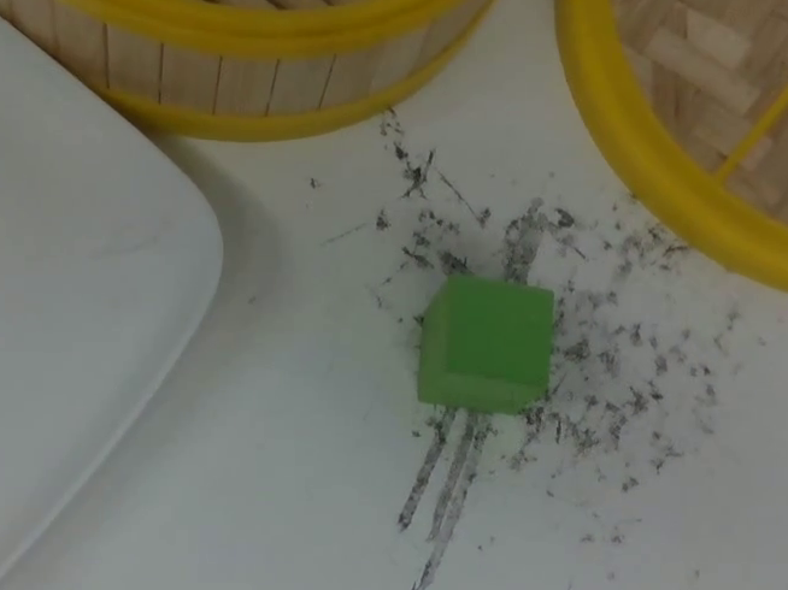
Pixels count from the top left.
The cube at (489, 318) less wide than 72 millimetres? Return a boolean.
True

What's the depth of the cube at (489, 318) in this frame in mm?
349

